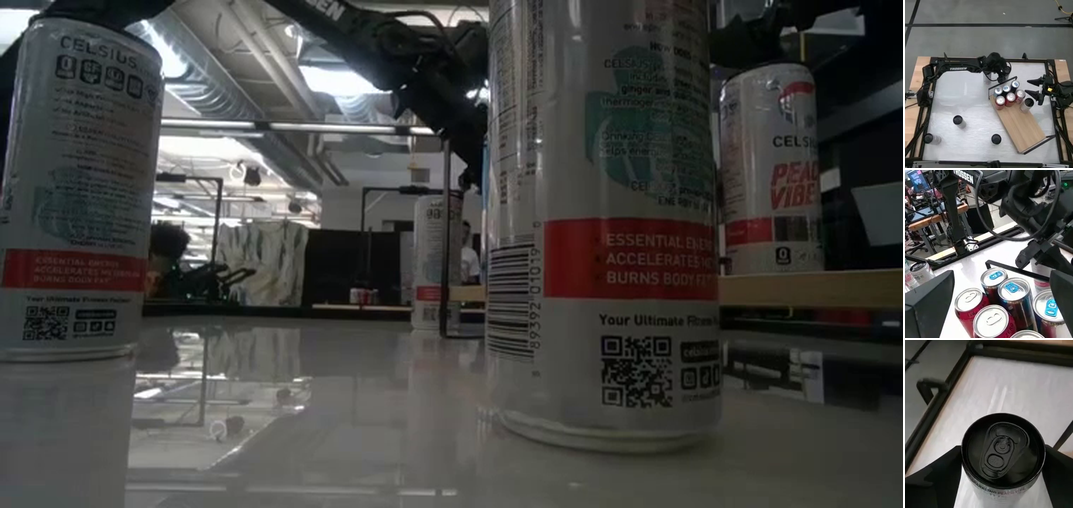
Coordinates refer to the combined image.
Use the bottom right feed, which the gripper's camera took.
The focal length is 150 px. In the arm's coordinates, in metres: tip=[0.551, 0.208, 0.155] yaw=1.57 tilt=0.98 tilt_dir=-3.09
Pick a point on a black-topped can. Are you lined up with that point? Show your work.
Black-topped can: at (1001, 449)
Spot straight below the gripper: (997, 451)
Error right in the picture ~ 0.002 m
Error up in the picture ~ -0.004 m
Picture right, in the arm's axes = (cos(yaw), sin(yaw)) = (cos(1.57), sin(1.57)) = (0.001, 1.000)
Picture up, in the arm's axes = (-sin(yaw), cos(yaw)) = (-1.000, 0.001)
Move = error right * picture right + error up * picture up = 0.002 * (0.001, 1.000) + (-0.004) * (-1.000, 0.001) = (0.004, 0.002) m
Target = tip + move = (0.551, 0.208) + (0.004, 0.002) = (0.555, 0.210) m
Distance to move = sqrt(0.004**2 + 0.002**2) = 0.004 m
Lined up (within 0.02 m)? 0.004 < 0.02, so yes
